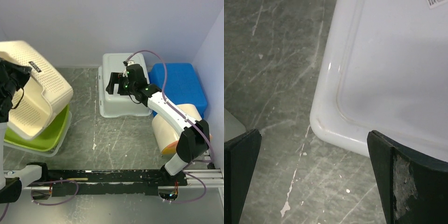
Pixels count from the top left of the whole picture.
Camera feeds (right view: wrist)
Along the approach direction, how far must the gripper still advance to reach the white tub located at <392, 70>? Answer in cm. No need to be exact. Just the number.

7

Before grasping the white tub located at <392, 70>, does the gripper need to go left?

no

